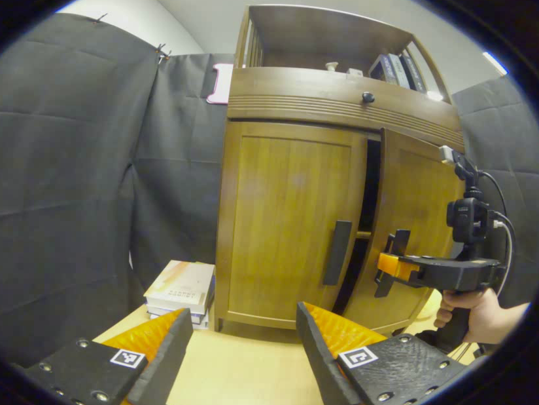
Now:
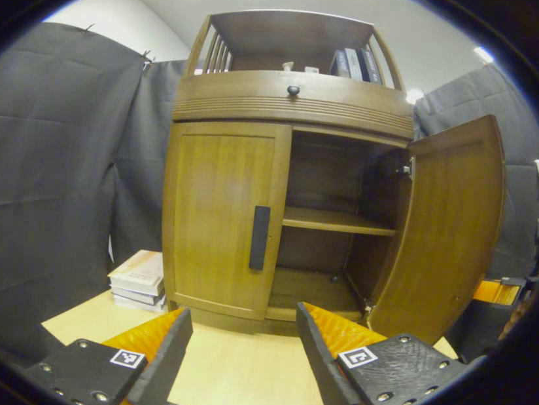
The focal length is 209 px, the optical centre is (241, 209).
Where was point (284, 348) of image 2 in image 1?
hidden
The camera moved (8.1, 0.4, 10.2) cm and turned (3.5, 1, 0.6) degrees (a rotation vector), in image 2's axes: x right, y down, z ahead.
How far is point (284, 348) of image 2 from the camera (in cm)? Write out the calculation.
Match in image 1: hidden, so can't triangulate
Estimated depth ≈ 45.6 cm
